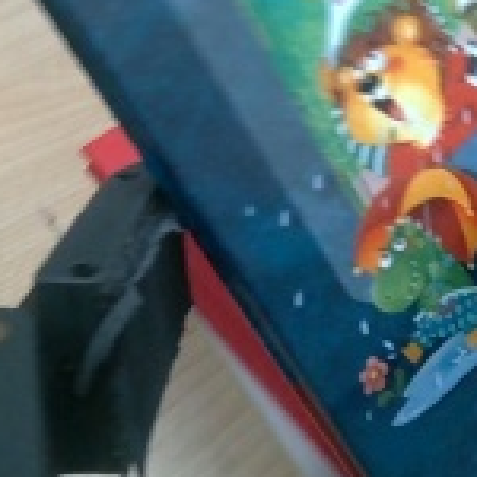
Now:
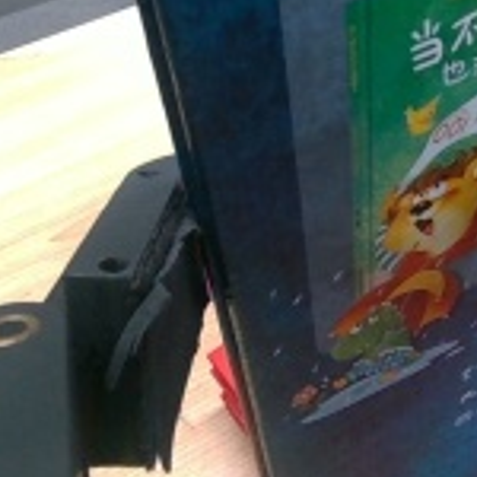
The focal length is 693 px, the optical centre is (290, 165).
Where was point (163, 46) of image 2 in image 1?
on the gripper
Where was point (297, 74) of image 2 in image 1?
moved
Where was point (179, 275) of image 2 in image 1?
on the gripper
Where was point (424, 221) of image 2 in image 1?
moved
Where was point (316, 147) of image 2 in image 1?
moved
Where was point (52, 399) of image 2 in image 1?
on the gripper
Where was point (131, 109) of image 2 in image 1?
out of view
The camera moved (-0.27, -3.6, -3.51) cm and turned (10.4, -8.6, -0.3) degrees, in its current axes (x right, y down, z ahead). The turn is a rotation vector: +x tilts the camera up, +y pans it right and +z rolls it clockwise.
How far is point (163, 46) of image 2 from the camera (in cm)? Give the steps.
In image 1: it moves with the camera, so can't triangulate
Depth: about 6.5 cm
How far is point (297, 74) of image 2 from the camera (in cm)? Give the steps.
In image 1: it moved, so can't triangulate
Depth: about 7.2 cm
